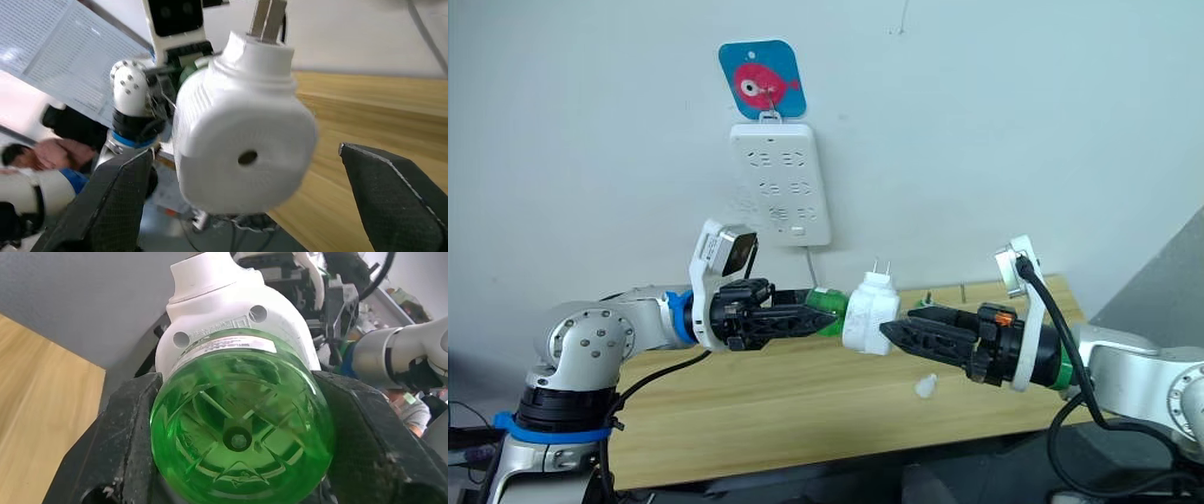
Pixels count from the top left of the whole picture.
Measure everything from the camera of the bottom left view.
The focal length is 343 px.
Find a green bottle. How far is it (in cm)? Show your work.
Position in the image: (239, 435)
Edge pixels: (158, 469), (316, 385)
Size in pixels = √((316 - 158)² + (469 - 385)²) = 179 px
Physical size ≈ 4.3 cm
Distance from the camera = focal length · physical size / size in pixels = 343 · 4.3 / 179 = 8.2 cm
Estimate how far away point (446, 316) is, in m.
0.306
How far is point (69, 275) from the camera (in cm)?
72.7
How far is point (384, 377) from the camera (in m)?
0.340
